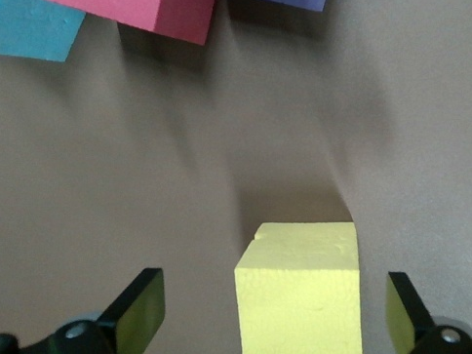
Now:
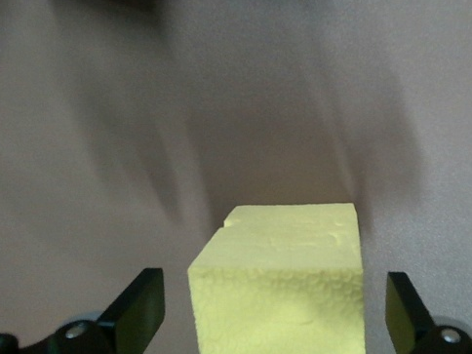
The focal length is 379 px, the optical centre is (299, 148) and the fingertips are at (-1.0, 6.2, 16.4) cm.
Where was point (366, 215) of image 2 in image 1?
[363, 231]
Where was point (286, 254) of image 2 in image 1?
[304, 260]
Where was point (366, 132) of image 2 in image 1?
[364, 167]
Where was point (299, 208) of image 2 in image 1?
[312, 225]
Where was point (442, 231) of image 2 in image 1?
[423, 245]
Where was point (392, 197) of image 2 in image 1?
[383, 218]
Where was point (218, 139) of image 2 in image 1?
[250, 171]
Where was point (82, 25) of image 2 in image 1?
[147, 83]
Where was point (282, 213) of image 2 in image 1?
[299, 229]
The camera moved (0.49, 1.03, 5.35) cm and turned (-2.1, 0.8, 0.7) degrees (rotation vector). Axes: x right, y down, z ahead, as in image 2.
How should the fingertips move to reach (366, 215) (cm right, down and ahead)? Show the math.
Same point in image 1: (363, 231)
Lens distortion: small
Without the rotation = (363, 231) rotated by (2.1, -0.8, -0.7) degrees = (358, 216)
Shift in x = 358 - 366 = -8 px, too small to triangulate
Estimated depth: about 18.1 cm
Right of the camera = (x - centre x) * depth / focal length = (366 - 299) * 18.1 / 379 = 3.2 cm
Down from the camera = (y - centre y) * depth / focal length = (215 - 148) * 18.1 / 379 = 3.2 cm
Offset = (right, down, depth) - fingertips = (3.2, 3.2, 18.1) - (-1.0, 6.2, 16.4) = (4.2, -3.0, 1.7) cm
If I closed now, would that point be between the fingertips? no
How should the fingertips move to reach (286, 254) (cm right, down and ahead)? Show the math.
Same point in image 1: (304, 260)
Lens distortion: small
Without the rotation = (304, 260) rotated by (2.1, -0.8, -0.7) degrees = (300, 245)
Shift in x = 300 - 286 = 14 px
Pixels from centre = 300 - 299 = 1 px
Depth = (focal length * move right - pixels from centre * move ahead) / shift = (379 * 0.49 - 1 * 5.35) / 14 = (185.71 - 5.35) / 14 = 180.36 / 14 = 12.9 cm
Right of the camera = (x - centre x) * depth / focal length = (286 - 299) * 12.9 / 379 = -0.4 cm
Down from the camera = (y - centre y) * depth / focal length = (254 - 148) * 12.9 / 379 = 3.6 cm
Offset = (right, down, depth) - fingertips = (-0.4, 3.6, 12.9) - (-1.0, 6.2, 16.4) = (0.6, -2.6, -3.5) cm
If I closed now, would that point be between the fingertips? no
